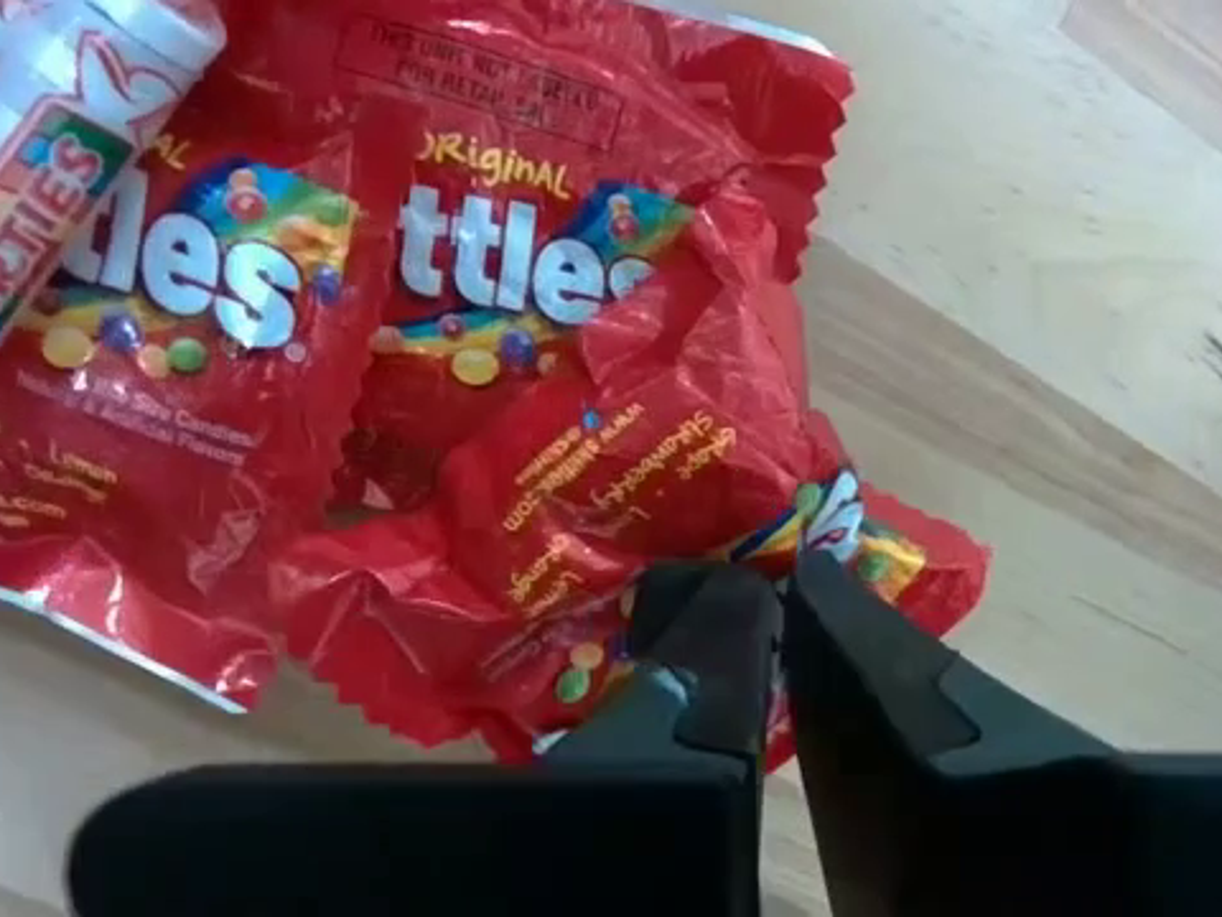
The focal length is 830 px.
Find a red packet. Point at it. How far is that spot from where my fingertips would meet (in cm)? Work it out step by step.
Where the fingertips would meet: pixel (790, 595), depth ≈ 10.9 cm
Red packet: pixel (118, 482), depth ≈ 9.5 cm
Ahead = object depth - fingertip depth = 9.5 - 10.9 = -1.4 cm
Right of the fingertips ≈ -7.9 cm
Down from the fingertips ≈ -1.5 cm
Straight-line distance = √(ahead² + right² + down²) = √((-1.4)² + (-7.9)² + (-1.5)²) = 8.2 cm
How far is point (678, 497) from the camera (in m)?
0.10
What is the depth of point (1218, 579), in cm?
13.4
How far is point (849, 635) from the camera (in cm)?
7.9
